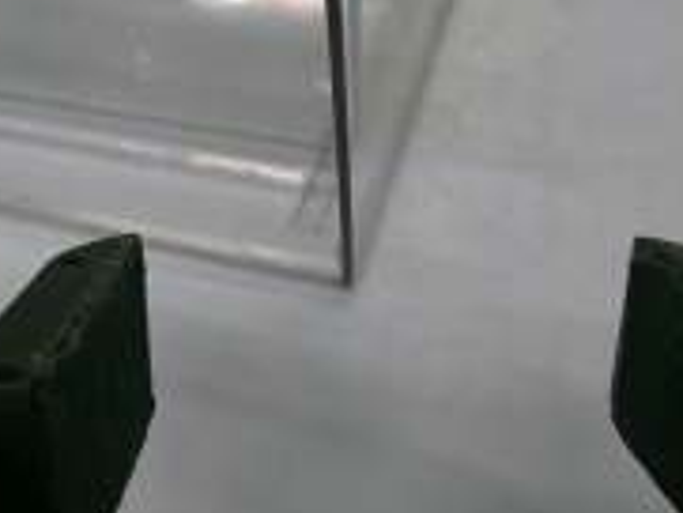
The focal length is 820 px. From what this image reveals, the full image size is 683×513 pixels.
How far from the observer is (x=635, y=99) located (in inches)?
6.93

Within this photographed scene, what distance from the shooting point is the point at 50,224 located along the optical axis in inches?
6.37

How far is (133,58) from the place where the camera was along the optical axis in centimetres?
19.1

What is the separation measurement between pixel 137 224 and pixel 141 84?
0.136 ft

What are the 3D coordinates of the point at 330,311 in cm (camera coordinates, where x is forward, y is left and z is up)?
(14.7, 0.2, -1.0)

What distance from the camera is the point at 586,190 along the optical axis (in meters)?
0.16

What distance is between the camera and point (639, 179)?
0.533 ft

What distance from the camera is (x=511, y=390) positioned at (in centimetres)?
13.6

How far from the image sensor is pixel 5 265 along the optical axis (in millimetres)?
156

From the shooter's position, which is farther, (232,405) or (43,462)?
(232,405)

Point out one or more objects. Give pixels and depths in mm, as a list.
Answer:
- box (88, 43): 196 mm

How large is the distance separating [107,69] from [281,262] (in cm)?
7.1

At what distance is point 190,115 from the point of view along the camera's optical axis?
0.586 ft

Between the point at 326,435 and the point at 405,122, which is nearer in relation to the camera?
the point at 326,435

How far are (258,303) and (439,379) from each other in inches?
1.39

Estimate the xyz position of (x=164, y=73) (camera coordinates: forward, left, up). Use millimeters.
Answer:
(188, 41, 42)

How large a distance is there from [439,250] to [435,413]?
33 mm

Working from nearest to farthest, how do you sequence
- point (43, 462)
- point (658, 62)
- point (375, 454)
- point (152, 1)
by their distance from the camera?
point (43, 462), point (375, 454), point (658, 62), point (152, 1)
